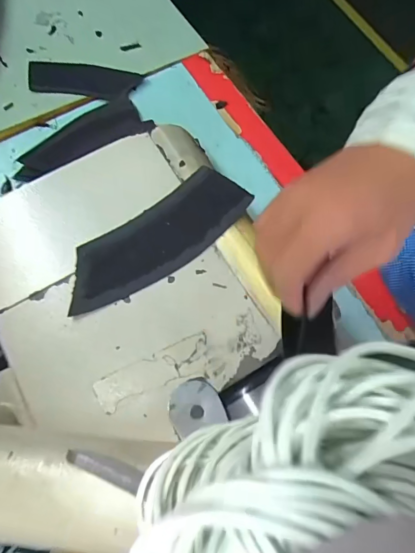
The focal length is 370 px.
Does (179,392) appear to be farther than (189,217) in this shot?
No

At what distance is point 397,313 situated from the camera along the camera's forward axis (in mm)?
409

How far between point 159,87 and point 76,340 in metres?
0.404

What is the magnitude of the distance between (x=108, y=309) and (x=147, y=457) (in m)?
0.104

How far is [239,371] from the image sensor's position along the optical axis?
259mm

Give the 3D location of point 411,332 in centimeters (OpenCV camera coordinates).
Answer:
(22.3, 6.1, 40.7)

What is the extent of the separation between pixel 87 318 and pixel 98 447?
0.286 feet

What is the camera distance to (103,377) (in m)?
0.259

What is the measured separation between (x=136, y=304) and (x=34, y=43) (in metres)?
0.494

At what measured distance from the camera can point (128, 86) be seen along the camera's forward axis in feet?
1.734

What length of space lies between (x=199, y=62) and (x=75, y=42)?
0.189 metres

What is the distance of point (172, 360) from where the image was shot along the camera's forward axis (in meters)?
0.263

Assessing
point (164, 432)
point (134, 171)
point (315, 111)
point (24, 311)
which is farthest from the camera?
point (315, 111)

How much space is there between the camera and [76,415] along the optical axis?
24.9cm

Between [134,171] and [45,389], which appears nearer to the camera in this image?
[45,389]

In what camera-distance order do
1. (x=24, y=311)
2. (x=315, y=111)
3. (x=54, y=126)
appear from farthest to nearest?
(x=315, y=111)
(x=54, y=126)
(x=24, y=311)

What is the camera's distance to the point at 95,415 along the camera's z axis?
0.250 metres

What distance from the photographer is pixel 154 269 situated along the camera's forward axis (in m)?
0.283

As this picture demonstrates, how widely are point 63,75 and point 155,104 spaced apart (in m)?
0.139

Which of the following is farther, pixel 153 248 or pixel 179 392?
pixel 153 248

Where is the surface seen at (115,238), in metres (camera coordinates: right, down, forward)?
(-0.072, -0.029, 0.290)

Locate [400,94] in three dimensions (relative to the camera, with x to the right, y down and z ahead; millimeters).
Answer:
(115, -109, 222)

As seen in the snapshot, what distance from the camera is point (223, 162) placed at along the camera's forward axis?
49.3 centimetres
